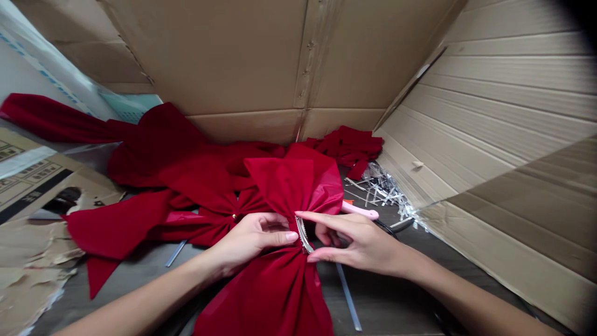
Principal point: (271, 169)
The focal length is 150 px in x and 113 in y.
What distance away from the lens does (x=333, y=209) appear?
0.26 m

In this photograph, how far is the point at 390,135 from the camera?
0.44 m

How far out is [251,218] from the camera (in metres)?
0.22

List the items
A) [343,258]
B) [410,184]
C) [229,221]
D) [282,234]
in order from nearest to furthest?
[343,258], [282,234], [229,221], [410,184]

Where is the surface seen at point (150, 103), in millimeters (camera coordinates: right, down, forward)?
(-297, -215, 369)

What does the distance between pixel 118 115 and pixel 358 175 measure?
671 millimetres

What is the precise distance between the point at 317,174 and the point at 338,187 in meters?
0.05

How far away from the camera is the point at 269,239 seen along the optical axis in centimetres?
19.3

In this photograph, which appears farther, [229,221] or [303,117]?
[303,117]

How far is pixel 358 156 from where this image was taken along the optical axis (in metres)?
0.47

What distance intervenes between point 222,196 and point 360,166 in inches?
15.44

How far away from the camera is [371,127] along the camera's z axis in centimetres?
50.0

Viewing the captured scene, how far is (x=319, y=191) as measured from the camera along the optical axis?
0.868ft

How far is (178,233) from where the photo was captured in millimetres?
258

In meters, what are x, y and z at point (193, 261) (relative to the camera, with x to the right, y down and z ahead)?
(-0.092, 0.142, 0.176)

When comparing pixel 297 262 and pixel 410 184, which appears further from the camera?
pixel 410 184

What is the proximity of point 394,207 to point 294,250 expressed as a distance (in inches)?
11.17

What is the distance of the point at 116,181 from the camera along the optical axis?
33.6 centimetres

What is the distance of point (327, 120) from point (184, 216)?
20.05 inches

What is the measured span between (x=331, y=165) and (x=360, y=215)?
143mm

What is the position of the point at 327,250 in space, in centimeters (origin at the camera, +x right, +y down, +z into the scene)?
(6.5, 12.6, 17.9)

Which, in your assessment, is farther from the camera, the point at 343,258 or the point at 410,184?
the point at 410,184

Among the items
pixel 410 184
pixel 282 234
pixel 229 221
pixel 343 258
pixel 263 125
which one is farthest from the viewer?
pixel 263 125
